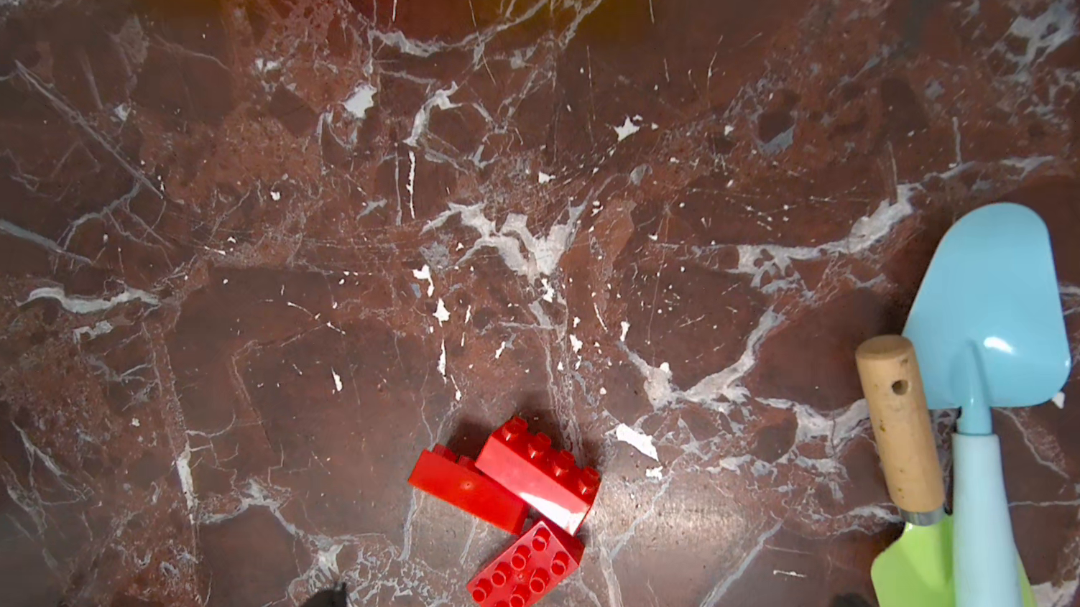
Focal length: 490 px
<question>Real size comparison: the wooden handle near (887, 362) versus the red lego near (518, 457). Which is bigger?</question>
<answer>the wooden handle</answer>
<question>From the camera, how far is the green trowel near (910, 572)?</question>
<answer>0.243 m</answer>
